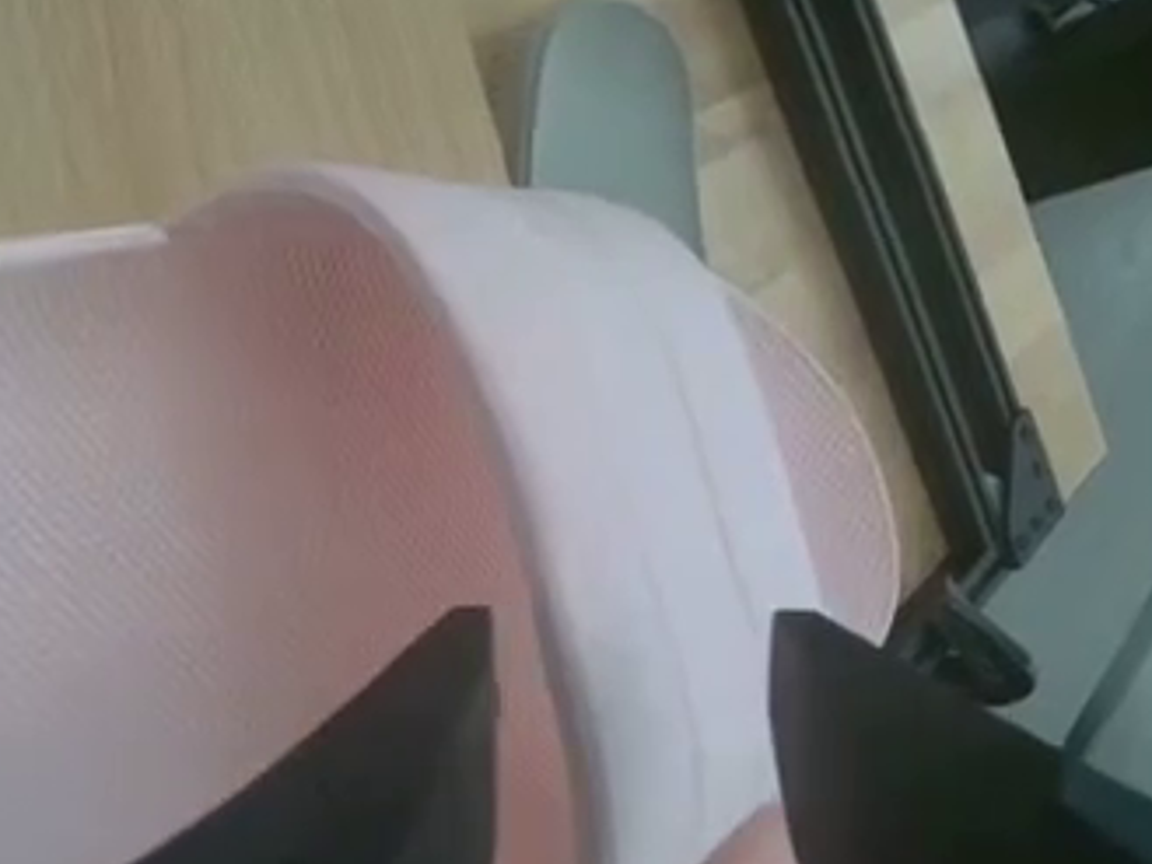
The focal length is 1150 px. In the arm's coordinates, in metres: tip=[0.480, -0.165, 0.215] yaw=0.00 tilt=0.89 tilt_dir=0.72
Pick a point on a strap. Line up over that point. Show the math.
Strap: pixel (540, 550)
Going straight down, the gripper lands at: (581, 664)
Gap right in the image ≈ -0.003 m
Gap up in the image ≈ 0.011 m
Image right, in the arm's axes = (cos(yaw), sin(yaw)) = (cos(0.00), sin(0.00)) = (1.000, 0.000)
Image up, in the arm's axes = (-sin(yaw), cos(yaw)) = (0.000, 1.000)
Move = gap right × image right + gap up × image up = -0.003 × (1.000, 0.000) + 0.011 × (0.000, 1.000) = (-0.003, 0.011) m
Goal = tip + move = (0.480, -0.165) + (-0.003, 0.011) = (0.477, -0.154) m
Distance to move = √((-0.003)² + 0.011²) = 0.011 m
Lined up before moving (within 0.02 m)? 0.011 < 0.02, so yes
